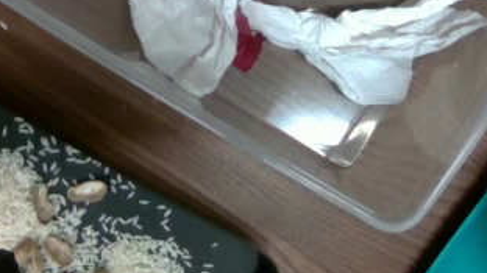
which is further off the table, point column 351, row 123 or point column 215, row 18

The one that's higher is point column 215, row 18.

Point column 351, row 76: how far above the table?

Measured up from the table, point column 351, row 76 is at 20 mm.

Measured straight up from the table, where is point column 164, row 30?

Point column 164, row 30 is 35 mm above the table.

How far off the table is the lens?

The lens's height over the table is 355 mm.

